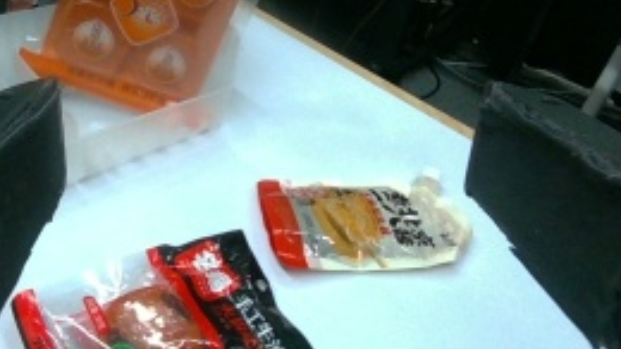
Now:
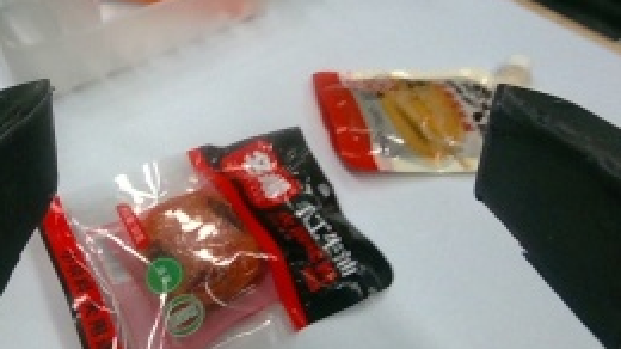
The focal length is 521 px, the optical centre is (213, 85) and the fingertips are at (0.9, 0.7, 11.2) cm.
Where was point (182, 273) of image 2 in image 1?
out of view
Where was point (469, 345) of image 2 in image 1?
out of view
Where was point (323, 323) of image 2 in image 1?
out of view
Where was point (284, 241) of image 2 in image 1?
[224, 330]
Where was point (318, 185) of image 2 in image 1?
[256, 281]
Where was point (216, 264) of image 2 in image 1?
out of view
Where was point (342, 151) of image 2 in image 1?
[278, 251]
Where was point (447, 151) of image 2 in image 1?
[367, 252]
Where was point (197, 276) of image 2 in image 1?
out of view
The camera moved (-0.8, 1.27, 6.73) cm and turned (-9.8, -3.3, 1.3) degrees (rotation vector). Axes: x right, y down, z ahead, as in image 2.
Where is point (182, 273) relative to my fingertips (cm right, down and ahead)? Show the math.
In image 1: out of view, so can't triangulate
Estimated depth ≈ 23.4 cm
Right of the camera = (x - centre x) × depth / focal length = (182 - 213) × 23.4 / 521 = -1.4 cm
Down from the camera = (y - centre y) × depth / focal length = (273 - 85) × 23.4 / 521 = 8.4 cm
From the fingertips = (right, down, depth) - fingertips = (-1.4, 8.4, 23.4) - (0.9, 0.7, 11.2) = (-2.3, 7.7, 12.2) cm
If I closed now, would that point be between the fingertips? no
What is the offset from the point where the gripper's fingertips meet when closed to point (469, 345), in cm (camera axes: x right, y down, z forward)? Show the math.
In image 1: out of view, so can't triangulate
Estimated depth ≈ 23.9 cm
Right of the camera ≈ 11.8 cm
Down from the camera ≈ 12.1 cm
From the fingertips = (right, down, depth) - fingertips = (11.8, 12.1, 23.9) - (0.9, 0.7, 11.2) = (10.9, 11.4, 12.7) cm
If I closed now, would that point be between the fingertips? no
